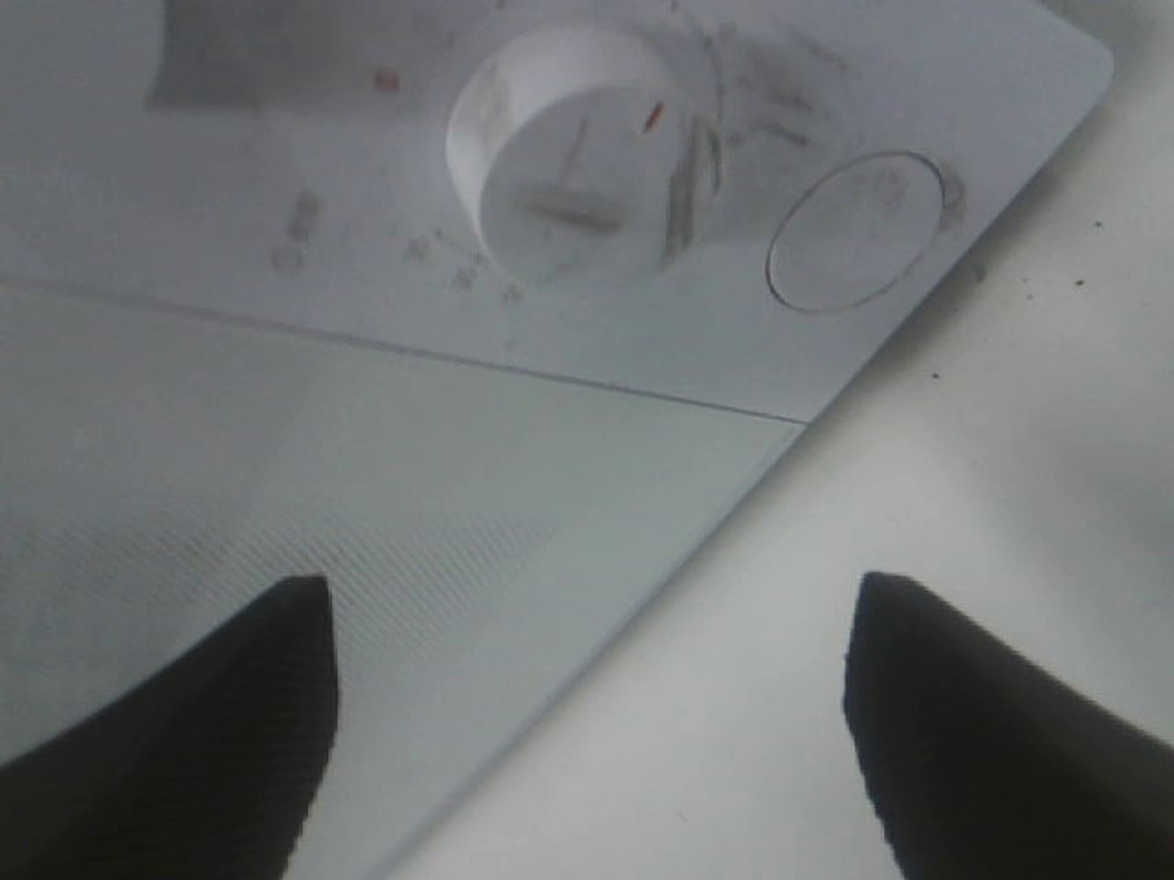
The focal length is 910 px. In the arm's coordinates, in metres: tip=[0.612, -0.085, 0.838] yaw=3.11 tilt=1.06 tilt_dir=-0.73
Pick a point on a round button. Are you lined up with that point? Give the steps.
Round button: pixel (866, 220)
Spot straight below the gripper: (1006, 639)
Gap right in the picture ≈ 0.007 m, ignoring height (the point only appears left of the landing spot because of the viewpoint)
Gap up in the picture ≈ 0.074 m
Picture right, in the arm's axes = (cos(yaw), sin(yaw)) = (cos(3.11), sin(3.11)) = (-1.000, 0.032)
Picture up, in the arm's axes = (-sin(yaw), cos(yaw)) = (-0.032, -1.000)
Move = gap right × picture right + gap up × picture up = 0.007 × (-1.000, 0.032) + 0.074 × (-0.032, -1.000) = (-0.009, -0.074) m
Target = tip + move = (0.612, -0.085) + (-0.009, -0.074) = (0.603, -0.159) m
Distance to move = √((-0.009)² + (-0.074)²) = 0.075 m
Lined up (within 0.02 m)? 0.075 ≥ 0.02, so no
